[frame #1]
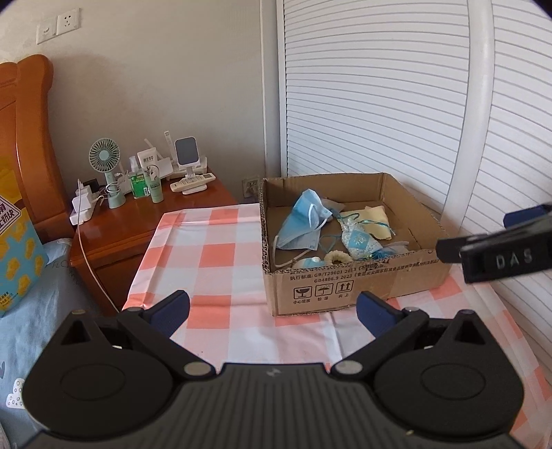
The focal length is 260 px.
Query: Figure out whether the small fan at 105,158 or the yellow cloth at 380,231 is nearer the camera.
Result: The yellow cloth.
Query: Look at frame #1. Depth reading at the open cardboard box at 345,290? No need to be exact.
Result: 286 mm.
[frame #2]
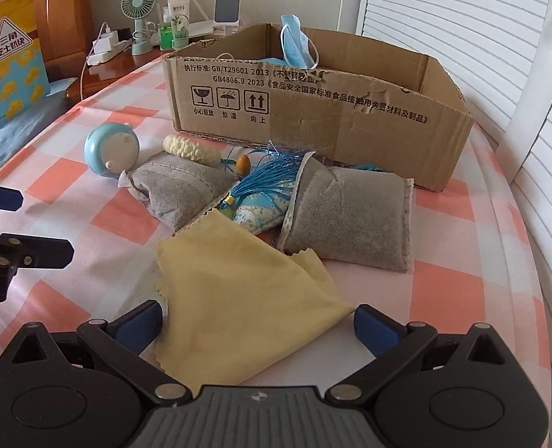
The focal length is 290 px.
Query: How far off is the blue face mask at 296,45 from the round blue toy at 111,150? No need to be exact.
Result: 230 mm.
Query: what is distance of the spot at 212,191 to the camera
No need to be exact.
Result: 189 mm.
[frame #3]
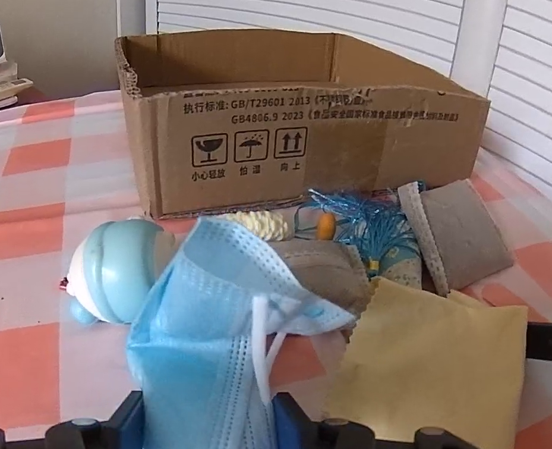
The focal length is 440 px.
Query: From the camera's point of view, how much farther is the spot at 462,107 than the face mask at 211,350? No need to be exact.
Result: 166 mm.
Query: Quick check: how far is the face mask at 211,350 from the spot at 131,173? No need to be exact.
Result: 217 mm.
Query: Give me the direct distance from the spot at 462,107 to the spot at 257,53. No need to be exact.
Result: 257 mm.
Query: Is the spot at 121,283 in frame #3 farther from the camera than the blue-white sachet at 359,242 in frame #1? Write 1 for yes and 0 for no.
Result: 0
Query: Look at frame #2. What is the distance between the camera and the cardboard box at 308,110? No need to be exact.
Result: 214 mm.
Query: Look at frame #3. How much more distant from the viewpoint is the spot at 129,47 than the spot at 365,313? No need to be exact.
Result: 230 mm.
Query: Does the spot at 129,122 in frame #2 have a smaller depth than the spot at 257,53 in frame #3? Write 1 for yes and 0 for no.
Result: 1
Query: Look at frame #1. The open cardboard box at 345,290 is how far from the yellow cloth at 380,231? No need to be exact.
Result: 159 mm.
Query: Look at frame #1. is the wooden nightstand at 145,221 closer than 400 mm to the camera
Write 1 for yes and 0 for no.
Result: 0
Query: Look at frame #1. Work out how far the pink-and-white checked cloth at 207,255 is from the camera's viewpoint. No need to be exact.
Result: 408 mm.
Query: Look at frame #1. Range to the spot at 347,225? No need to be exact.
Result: 390 mm.
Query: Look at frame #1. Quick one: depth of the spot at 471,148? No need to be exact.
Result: 346 mm.
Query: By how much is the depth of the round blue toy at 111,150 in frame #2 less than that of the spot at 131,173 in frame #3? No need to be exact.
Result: 114 mm.
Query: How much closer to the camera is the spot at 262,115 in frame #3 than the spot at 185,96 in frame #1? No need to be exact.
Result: 566 mm.
